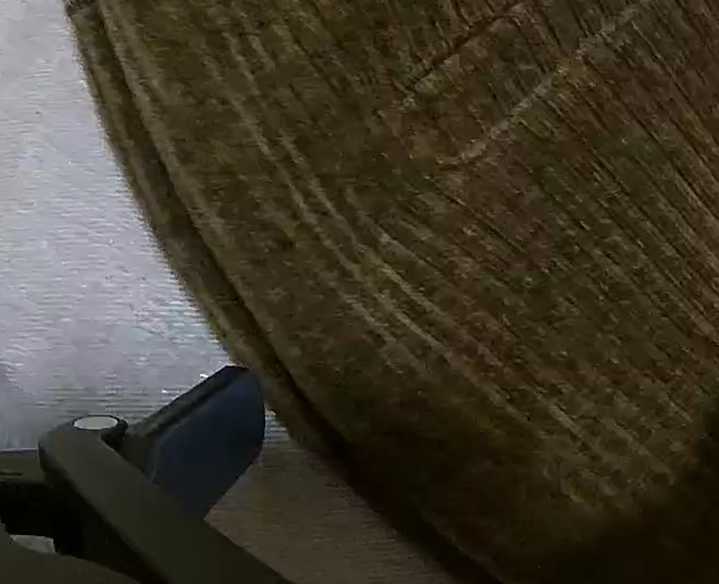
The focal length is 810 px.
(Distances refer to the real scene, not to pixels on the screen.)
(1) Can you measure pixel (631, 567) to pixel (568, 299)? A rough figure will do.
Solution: 6 cm
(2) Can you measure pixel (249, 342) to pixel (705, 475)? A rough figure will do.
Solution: 10 cm
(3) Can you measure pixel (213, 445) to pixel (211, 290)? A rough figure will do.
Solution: 4 cm
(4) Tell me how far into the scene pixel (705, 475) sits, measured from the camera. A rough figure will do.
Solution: 15 cm
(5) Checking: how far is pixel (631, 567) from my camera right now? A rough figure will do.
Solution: 15 cm
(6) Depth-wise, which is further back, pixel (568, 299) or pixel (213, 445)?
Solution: Pixel (568, 299)
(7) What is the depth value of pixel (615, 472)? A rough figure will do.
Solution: 15 cm
